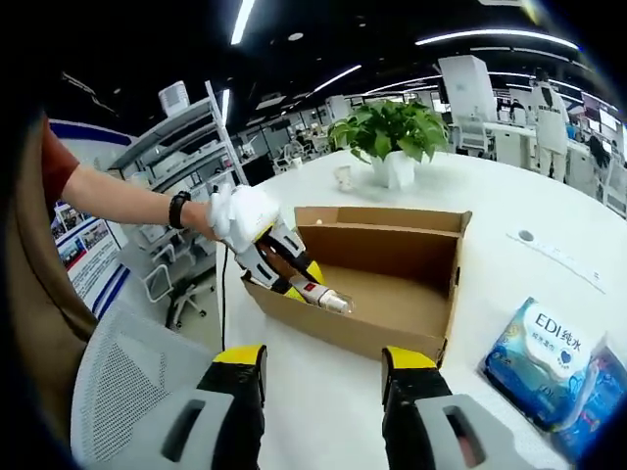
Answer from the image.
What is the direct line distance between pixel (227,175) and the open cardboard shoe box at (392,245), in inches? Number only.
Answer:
86.6
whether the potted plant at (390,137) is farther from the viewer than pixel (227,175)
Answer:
No.
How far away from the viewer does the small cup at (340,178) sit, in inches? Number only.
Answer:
28.7
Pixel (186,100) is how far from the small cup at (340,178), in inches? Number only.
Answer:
86.3
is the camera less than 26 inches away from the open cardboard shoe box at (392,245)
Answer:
Yes.
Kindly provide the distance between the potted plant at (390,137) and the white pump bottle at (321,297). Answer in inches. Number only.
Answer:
19.5
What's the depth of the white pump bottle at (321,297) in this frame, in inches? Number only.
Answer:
10.8
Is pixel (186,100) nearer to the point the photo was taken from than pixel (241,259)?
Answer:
No.
